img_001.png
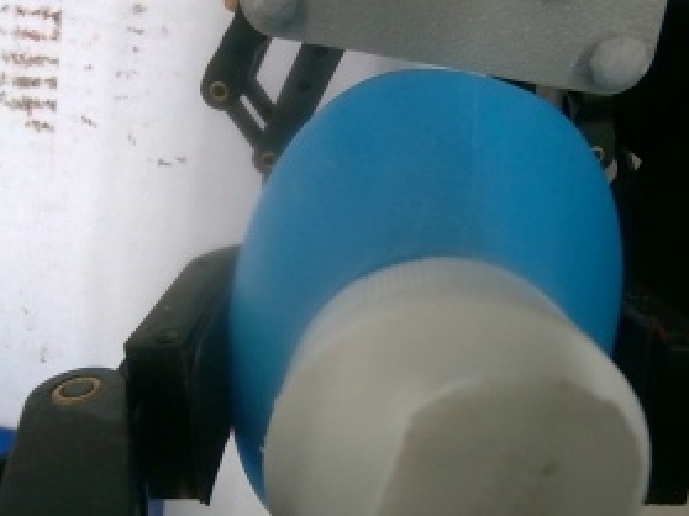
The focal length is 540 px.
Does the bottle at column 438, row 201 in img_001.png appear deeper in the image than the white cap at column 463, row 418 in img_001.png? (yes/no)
Yes
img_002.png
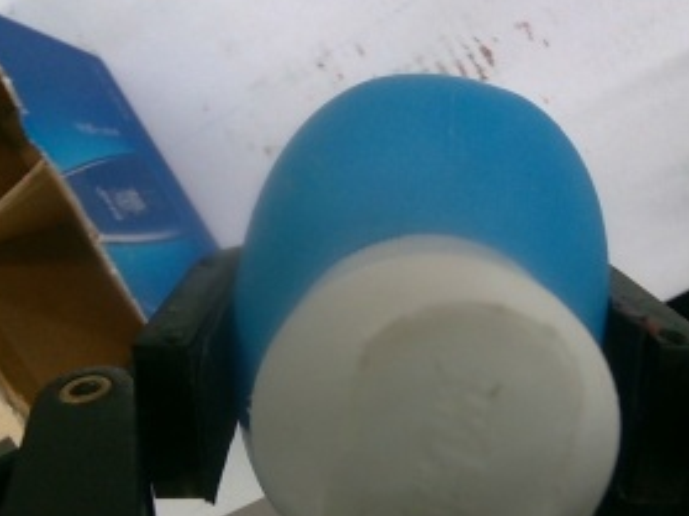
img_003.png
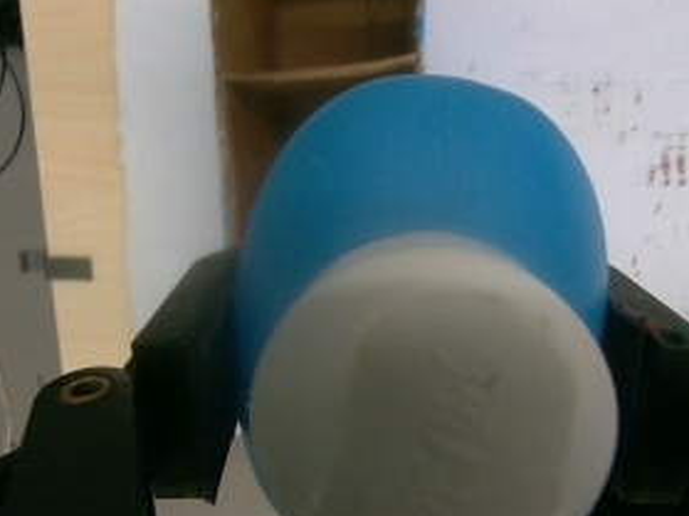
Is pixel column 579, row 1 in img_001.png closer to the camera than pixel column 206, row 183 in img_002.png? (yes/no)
Yes
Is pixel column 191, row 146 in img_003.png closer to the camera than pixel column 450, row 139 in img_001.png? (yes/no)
No
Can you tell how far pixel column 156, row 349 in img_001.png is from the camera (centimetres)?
7.1cm
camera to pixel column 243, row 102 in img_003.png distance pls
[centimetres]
28.5cm
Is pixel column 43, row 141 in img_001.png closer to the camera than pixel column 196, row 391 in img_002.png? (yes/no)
No
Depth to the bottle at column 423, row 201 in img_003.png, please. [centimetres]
7.5cm
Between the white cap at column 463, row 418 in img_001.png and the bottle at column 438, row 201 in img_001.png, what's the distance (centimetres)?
3.3cm
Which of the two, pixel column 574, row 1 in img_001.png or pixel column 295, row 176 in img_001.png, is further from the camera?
Pixel column 574, row 1 in img_001.png
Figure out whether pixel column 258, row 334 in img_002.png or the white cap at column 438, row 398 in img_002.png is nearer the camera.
The white cap at column 438, row 398 in img_002.png
